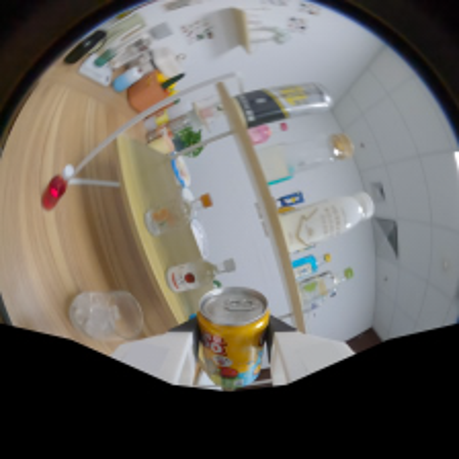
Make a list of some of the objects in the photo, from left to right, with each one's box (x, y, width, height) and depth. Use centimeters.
clear plastic cup: [70, 291, 73, 51]; 14.0 cm
clear glass bottle: [143, 193, 70, 43]; 22.3 cm
clear glass bottle: [166, 258, 70, 35]; 23.0 cm
green potted plant: [174, 127, 29, 31]; 126.0 cm
black and yellow can: [234, 82, 98, 45]; 18.4 cm
pink bottle: [248, 123, 39, 22]; 29.8 cm
white bottle: [279, 193, 96, 59]; 20.1 cm
clear glass bottle: [285, 133, 69, 41]; 19.3 cm
clear glass bottle: [299, 266, 55, 45]; 21.7 cm

